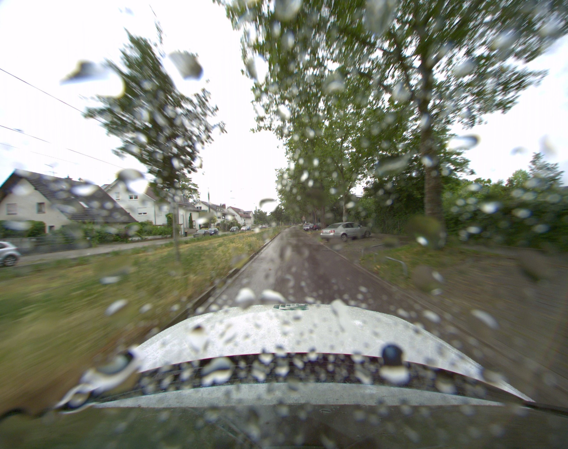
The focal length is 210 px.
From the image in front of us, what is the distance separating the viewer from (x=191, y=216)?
187 ft

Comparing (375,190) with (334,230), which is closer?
(334,230)

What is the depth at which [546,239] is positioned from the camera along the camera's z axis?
7651mm

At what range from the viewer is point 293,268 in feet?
24.4

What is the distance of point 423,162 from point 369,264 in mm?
4304

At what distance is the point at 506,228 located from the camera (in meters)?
9.01

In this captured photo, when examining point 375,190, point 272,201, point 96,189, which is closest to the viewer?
point 375,190

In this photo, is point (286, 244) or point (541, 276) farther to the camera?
point (286, 244)

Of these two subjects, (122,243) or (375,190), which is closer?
(375,190)

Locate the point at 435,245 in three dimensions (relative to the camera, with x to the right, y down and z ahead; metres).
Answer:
(5.38, 0.80, 7.76)

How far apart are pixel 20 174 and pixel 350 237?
122 ft

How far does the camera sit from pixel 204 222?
193 feet

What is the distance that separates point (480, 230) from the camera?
10.3 m

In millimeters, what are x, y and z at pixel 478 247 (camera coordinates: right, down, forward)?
(7805, 974, 8705)

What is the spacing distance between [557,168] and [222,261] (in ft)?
92.7

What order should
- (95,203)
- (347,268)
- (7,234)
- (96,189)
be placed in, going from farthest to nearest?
(96,189) → (95,203) → (7,234) → (347,268)

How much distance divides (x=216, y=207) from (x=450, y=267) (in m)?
73.0

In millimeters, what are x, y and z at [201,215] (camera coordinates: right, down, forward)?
(-28720, -2648, 70421)

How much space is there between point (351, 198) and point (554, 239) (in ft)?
99.8

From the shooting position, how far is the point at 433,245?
778 cm

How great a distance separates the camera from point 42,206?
25407mm

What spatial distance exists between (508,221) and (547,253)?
2.75 meters

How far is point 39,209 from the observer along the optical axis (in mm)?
25267
